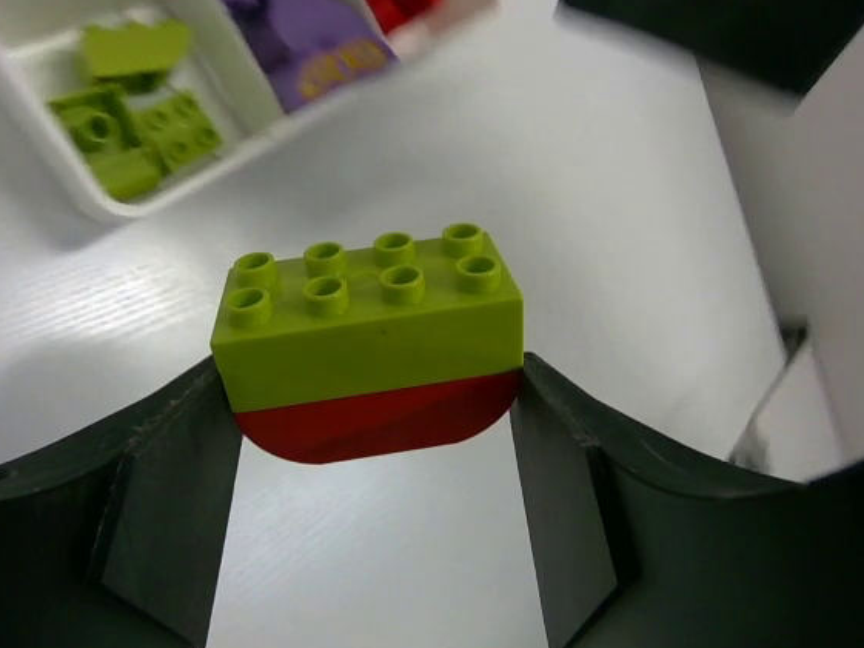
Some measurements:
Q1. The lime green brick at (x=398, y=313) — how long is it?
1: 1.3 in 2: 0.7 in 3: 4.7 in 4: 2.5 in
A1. 4: 2.5 in

